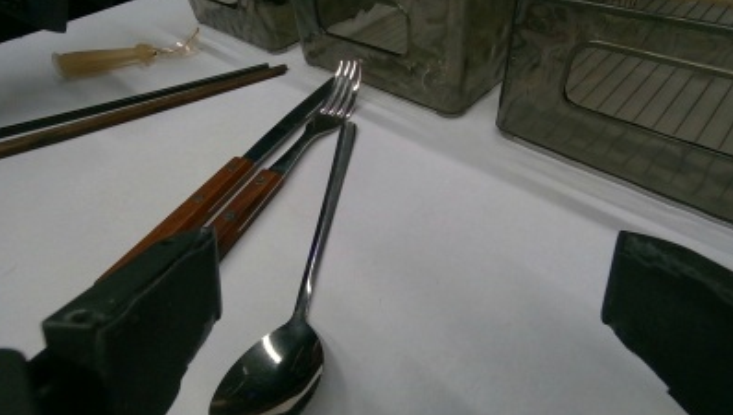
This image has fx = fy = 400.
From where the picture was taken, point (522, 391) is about 13.3 centimeters away.
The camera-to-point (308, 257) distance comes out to 18.4 centimeters.
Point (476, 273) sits 16.8 centimeters from the camera.
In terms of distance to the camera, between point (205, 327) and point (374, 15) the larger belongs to point (374, 15).
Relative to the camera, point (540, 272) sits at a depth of 16.4 centimeters.
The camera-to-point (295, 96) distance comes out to 28.7 centimeters.
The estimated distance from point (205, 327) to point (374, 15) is 21.8 centimeters.
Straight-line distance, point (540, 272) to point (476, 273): 2.6 centimeters.
